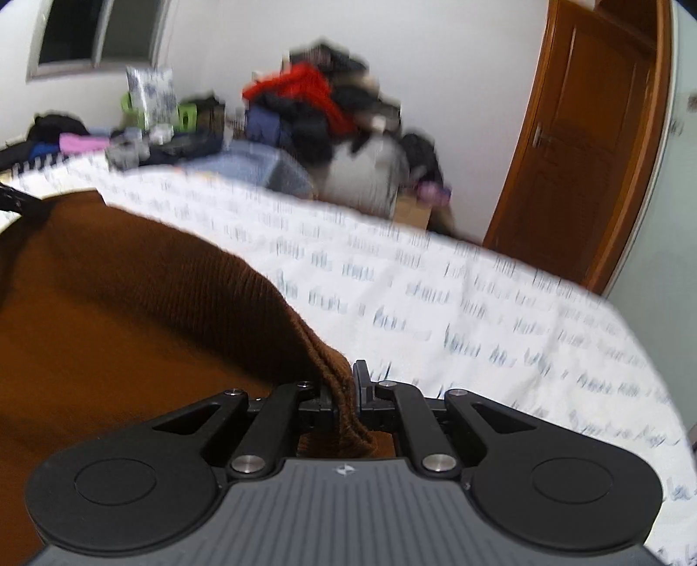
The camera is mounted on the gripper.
(1) What is the depth separation between the spot at <163, 98> and the spot at <214, 113>, the farther of the two? Tell me briefly.
Solution: My estimate is 1.6 ft.
(2) How far away from the viewer does the spot at <446, 221> sit? Tell me briefly.
Solution: I'd estimate 6.8 ft.
(3) I'd like the distance from the camera to the spot at <530, 309>. Tell me briefly.
Solution: That's 1.1 ft.
